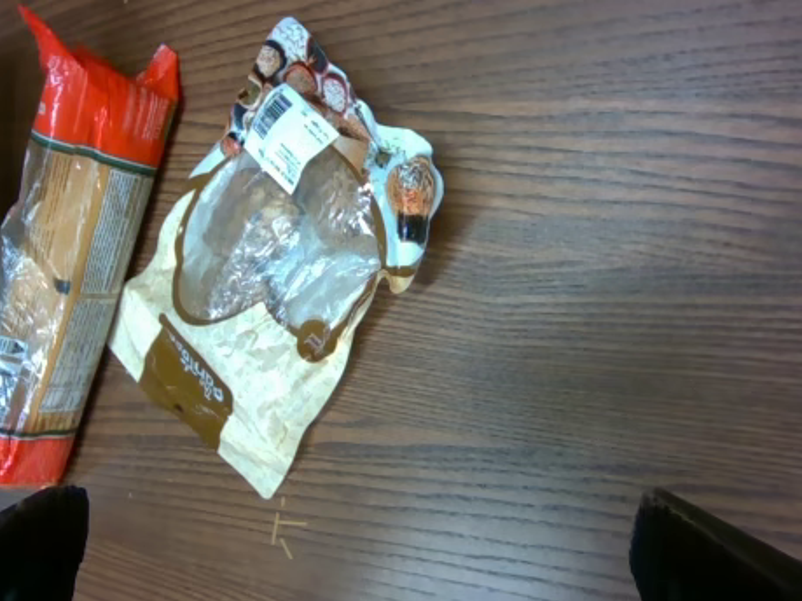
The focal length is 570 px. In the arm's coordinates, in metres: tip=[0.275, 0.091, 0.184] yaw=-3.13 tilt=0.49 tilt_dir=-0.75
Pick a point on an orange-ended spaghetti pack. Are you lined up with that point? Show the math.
Orange-ended spaghetti pack: at (105, 112)
Spot straight below the gripper: (502, 349)
Error right in the image ≈ -0.204 m
Error up in the image ≈ 0.120 m
Image right, in the arm's axes = (cos(yaw), sin(yaw)) = (cos(-3.13), sin(-3.13)) = (-1.000, -0.012)
Image up, in the arm's axes = (-sin(yaw), cos(yaw)) = (0.012, -1.000)
Move = error right · image right + error up · image up = -0.204 · (-1.000, -0.012) + 0.120 · (0.012, -1.000) = (0.205, -0.118) m
New position = tip + move = (0.275, 0.091) + (0.205, -0.118) = (0.480, -0.027) m
Distance to move = √(0.205² + (-0.118)²) = 0.237 m
Lined up (within 0.02 m)? 0.237 ≥ 0.02, so no
